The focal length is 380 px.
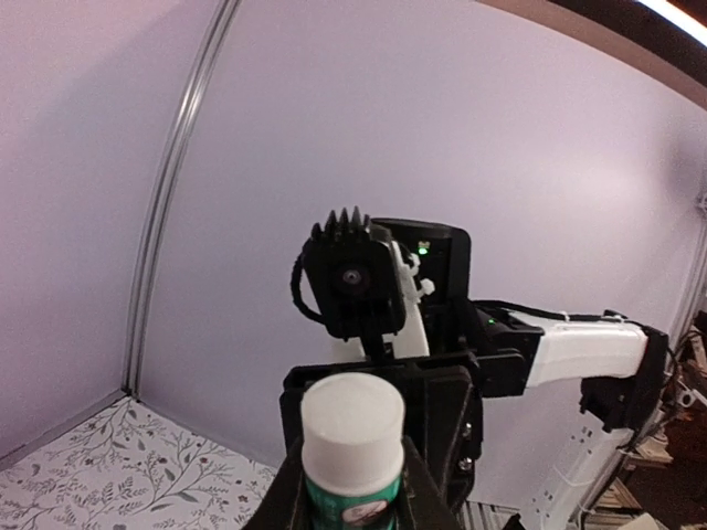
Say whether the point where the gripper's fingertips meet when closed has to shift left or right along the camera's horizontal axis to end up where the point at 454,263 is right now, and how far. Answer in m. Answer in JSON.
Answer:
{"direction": "right", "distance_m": 0.068}

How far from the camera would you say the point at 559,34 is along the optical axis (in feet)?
1.752

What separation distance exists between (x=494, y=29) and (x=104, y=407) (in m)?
0.999

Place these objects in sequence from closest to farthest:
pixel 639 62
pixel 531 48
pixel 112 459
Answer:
1. pixel 112 459
2. pixel 531 48
3. pixel 639 62

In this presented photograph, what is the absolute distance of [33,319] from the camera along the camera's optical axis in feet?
1.342

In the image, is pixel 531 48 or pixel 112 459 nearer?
pixel 112 459

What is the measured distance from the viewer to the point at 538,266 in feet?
1.904

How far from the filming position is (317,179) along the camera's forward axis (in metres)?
0.614

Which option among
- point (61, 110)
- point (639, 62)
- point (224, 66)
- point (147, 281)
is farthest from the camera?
point (639, 62)

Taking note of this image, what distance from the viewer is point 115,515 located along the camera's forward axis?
0.366 m

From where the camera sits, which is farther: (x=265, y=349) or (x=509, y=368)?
(x=265, y=349)

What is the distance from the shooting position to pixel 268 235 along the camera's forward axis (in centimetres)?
63.2

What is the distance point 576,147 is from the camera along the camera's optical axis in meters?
0.552

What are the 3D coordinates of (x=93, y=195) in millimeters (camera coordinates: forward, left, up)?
(480, 394, 99)

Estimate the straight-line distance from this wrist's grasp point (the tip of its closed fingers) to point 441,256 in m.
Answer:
0.159

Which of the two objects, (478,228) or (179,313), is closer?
(478,228)

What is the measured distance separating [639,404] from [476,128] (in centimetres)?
47.3

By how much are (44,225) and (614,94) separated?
3.118 ft

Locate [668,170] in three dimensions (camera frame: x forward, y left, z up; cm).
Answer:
(52.6, -60.5, 17.1)

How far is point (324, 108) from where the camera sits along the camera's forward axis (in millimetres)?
602

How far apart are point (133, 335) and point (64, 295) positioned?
0.221m

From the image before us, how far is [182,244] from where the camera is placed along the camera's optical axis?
656mm

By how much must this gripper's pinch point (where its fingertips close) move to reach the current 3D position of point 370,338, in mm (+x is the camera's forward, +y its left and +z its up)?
(87, -9, 14)

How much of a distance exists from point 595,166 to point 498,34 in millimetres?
288

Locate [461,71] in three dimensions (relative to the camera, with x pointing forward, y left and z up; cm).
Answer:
(56.7, -18.8, 32.1)

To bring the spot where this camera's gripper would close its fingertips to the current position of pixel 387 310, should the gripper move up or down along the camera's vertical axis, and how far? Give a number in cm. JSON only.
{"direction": "up", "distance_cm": 3.0}

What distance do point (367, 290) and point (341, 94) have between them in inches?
20.92
